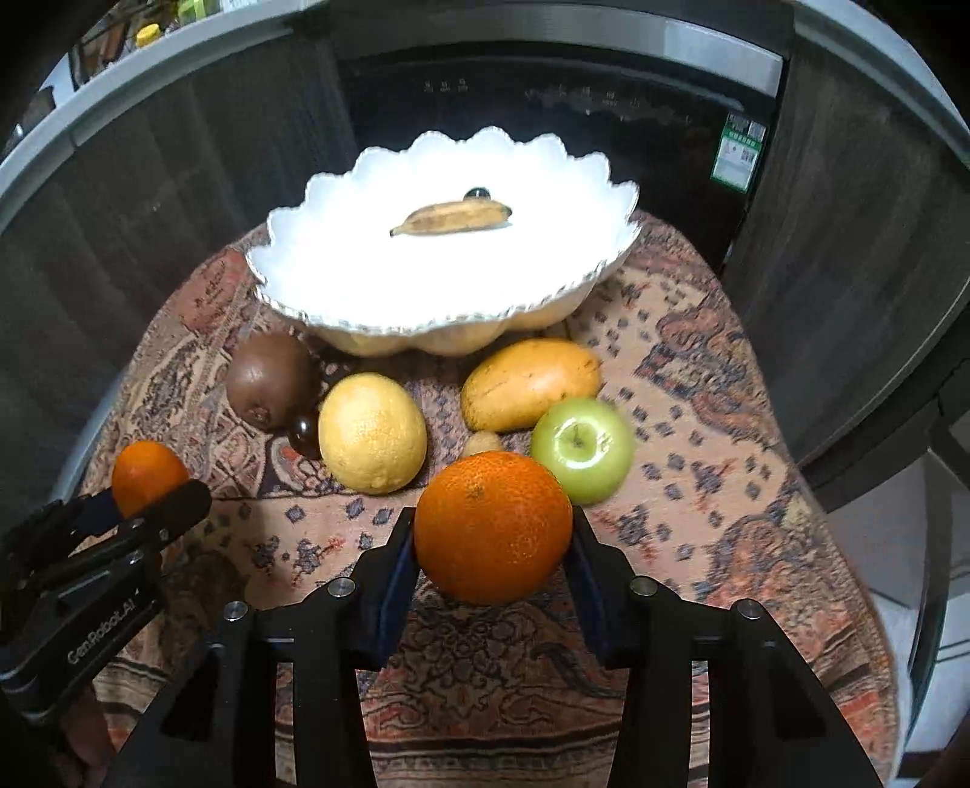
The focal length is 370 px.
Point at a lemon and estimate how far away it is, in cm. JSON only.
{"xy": [371, 425], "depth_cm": 16.1}
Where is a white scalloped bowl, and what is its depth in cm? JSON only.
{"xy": [375, 294], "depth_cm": 26.4}
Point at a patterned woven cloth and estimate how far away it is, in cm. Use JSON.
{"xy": [483, 696], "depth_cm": 13.5}
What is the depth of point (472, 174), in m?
0.311
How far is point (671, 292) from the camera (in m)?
0.256
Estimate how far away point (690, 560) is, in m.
0.160
